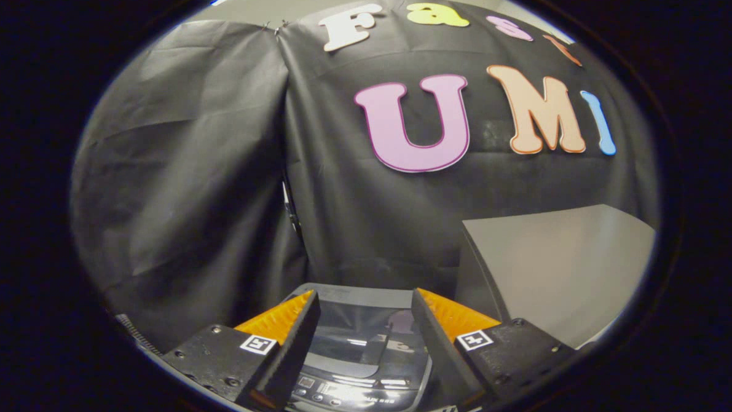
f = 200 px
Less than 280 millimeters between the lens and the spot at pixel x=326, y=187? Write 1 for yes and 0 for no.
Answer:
0
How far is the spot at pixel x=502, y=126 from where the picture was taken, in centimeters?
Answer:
Approx. 38.9 centimeters
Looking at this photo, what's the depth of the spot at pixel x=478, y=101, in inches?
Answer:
Approx. 15.7 inches
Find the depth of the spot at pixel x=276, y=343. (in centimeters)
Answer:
Approx. 6.5 centimeters
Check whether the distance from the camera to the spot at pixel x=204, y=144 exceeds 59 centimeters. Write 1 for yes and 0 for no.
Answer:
0
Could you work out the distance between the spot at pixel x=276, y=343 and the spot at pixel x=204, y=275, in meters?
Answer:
Approx. 0.450 meters
